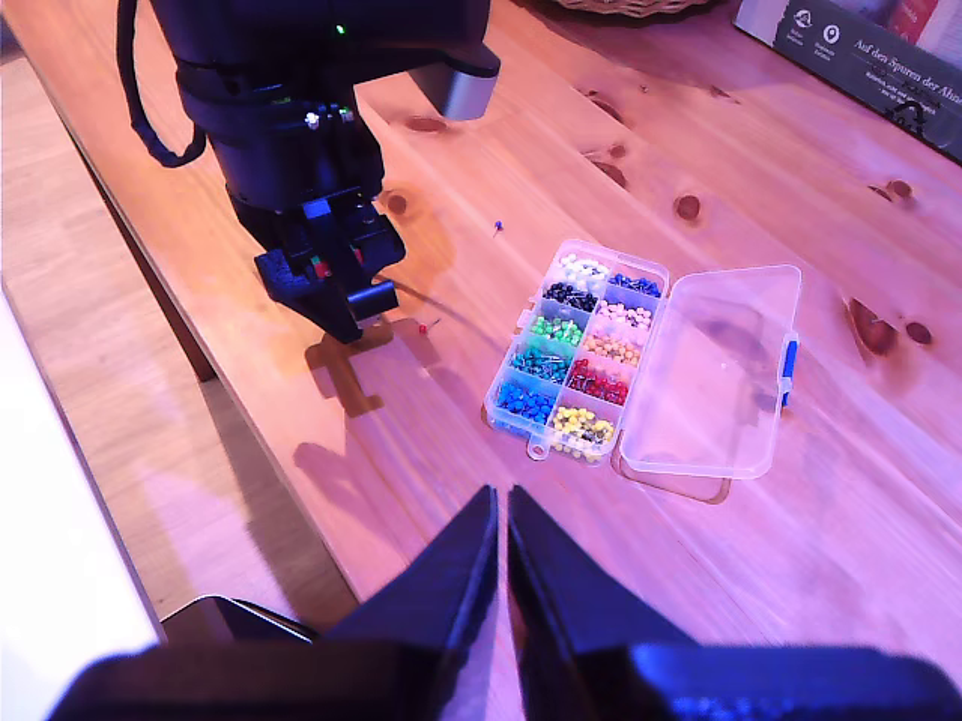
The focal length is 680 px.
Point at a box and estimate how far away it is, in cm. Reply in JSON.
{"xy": [710, 383], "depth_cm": 35.5}
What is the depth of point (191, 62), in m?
0.23
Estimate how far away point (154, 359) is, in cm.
130.0
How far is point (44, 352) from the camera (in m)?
1.30
